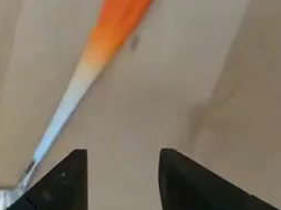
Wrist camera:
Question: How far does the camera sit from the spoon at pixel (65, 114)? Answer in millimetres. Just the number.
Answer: 158

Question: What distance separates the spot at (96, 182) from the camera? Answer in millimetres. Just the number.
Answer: 161

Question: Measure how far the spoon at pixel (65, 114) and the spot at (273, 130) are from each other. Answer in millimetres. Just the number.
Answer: 84

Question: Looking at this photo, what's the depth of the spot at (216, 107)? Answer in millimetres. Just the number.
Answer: 146

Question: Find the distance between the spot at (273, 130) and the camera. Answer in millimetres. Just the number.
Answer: 143

